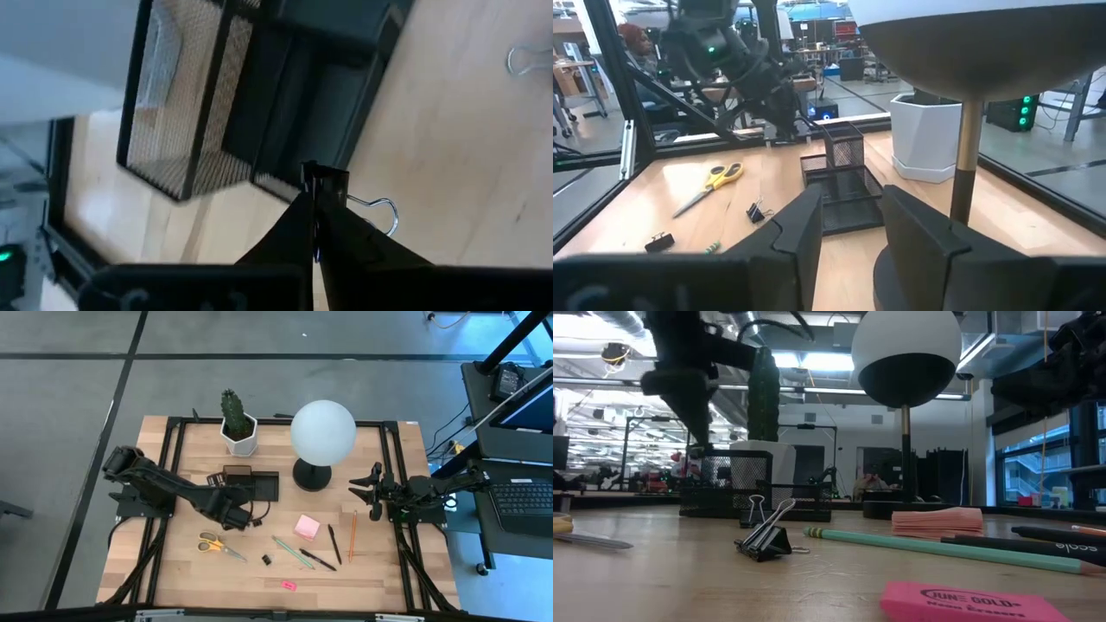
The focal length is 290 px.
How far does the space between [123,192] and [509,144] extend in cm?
33.2

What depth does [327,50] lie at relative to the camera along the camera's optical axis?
197 mm

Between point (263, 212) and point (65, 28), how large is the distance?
0.185m

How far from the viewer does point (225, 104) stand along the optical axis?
239mm

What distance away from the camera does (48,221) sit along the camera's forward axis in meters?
0.387

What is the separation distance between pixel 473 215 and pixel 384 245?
0.133m

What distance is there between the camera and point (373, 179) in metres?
0.190

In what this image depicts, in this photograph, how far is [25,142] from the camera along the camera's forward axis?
397mm

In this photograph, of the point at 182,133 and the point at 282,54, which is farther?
the point at 182,133

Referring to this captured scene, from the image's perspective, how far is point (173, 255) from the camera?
0.936ft

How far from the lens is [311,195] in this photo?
0.340 ft

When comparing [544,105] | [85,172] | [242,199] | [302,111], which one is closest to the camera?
[544,105]

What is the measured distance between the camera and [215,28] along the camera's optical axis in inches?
9.30

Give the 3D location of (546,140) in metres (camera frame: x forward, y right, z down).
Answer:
(0.147, 0.141, -0.008)

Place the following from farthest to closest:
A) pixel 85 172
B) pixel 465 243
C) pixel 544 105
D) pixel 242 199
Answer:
1. pixel 85 172
2. pixel 242 199
3. pixel 465 243
4. pixel 544 105

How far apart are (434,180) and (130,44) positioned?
9.60 inches

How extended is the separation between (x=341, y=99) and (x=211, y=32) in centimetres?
12.6

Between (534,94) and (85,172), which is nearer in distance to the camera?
(534,94)

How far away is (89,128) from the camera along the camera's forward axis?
33.7 centimetres

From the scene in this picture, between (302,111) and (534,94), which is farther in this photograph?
(302,111)

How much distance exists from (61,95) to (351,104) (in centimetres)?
20.9

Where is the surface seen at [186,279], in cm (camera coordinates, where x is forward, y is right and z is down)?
(3.5, -1.1, 1.5)

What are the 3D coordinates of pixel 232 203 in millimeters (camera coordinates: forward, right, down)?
(245, -38, 40)
